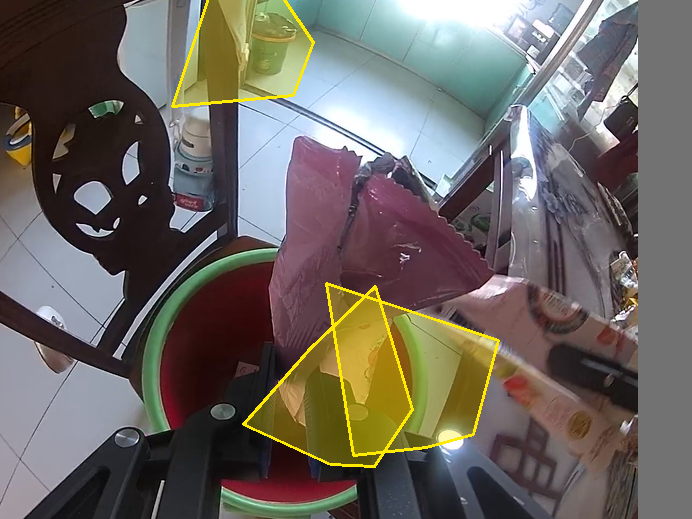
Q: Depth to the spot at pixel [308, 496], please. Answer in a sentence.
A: The estimated depth of the spot at pixel [308, 496] from the camera is 20.6 cm.
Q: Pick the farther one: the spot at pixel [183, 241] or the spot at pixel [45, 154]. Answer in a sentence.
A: Between the spot at pixel [183, 241] and the spot at pixel [45, 154], the greater distance from the camera belongs to the spot at pixel [183, 241].
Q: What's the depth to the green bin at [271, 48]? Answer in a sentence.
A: Measured from the camera, the green bin at [271, 48] is 144.9 cm away.
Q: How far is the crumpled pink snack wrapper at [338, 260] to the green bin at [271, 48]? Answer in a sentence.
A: The distance separating the crumpled pink snack wrapper at [338, 260] and the green bin at [271, 48] is roughly 184.2 cm.
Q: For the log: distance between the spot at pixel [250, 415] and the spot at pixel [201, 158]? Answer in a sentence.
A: The spot at pixel [250, 415] and the spot at pixel [201, 158] are 44.4 cm apart.
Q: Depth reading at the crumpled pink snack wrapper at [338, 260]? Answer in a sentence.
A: The camera sees the crumpled pink snack wrapper at [338, 260] at a depth of 7.7 cm.
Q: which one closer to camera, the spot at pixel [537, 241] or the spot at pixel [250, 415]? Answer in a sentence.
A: Out of the spot at pixel [537, 241] and the spot at pixel [250, 415], closest to the camera is the spot at pixel [250, 415].
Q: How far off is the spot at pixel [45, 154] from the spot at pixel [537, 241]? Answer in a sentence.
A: The Euclidean distance from the spot at pixel [537, 241] to the spot at pixel [45, 154] measures 52.5 cm.
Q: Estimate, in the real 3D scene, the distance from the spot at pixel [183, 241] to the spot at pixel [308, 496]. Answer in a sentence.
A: Measured point to point, the spot at pixel [183, 241] and the spot at pixel [308, 496] are 38.7 cm apart.
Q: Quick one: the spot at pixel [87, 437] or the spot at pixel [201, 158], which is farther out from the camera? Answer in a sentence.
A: Of the spot at pixel [201, 158] and the spot at pixel [87, 437], the more remote from the camera is the spot at pixel [87, 437].
